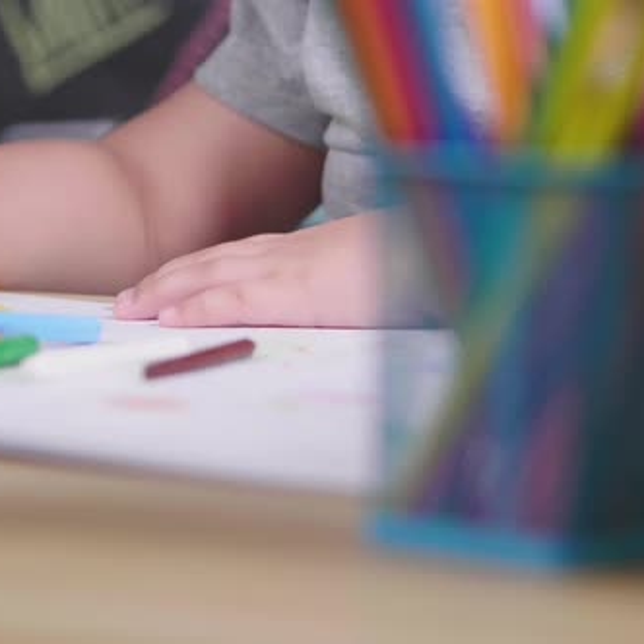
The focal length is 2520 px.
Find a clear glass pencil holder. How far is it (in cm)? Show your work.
Location: (551, 359)
Edge pixels: (536, 158), (567, 565)
Size in pixels = sqrt((567 - 536)**2 + (565 - 158)**2) = 408 px
Real size ~ 10.0 cm
Depth = focal length * real size / size in pixels = 2520 * 10.0 / 408 = 61.8 cm
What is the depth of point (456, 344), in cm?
62.0
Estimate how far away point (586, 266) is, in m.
0.61
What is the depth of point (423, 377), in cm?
62.6
